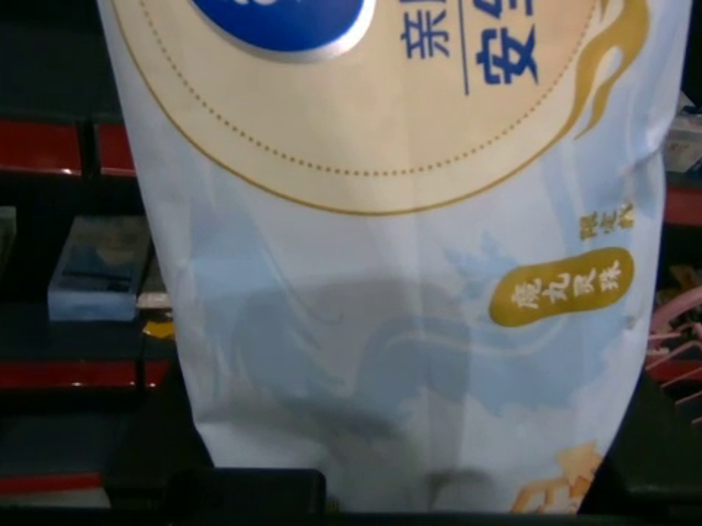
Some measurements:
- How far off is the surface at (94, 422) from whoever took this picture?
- 99.8 centimeters
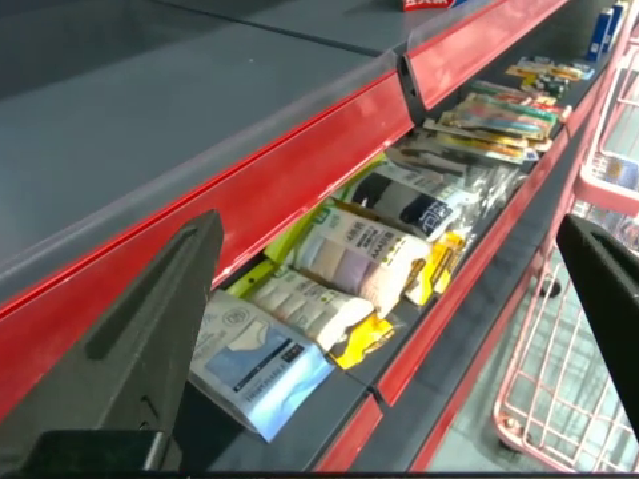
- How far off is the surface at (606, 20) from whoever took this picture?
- 125.8 centimeters
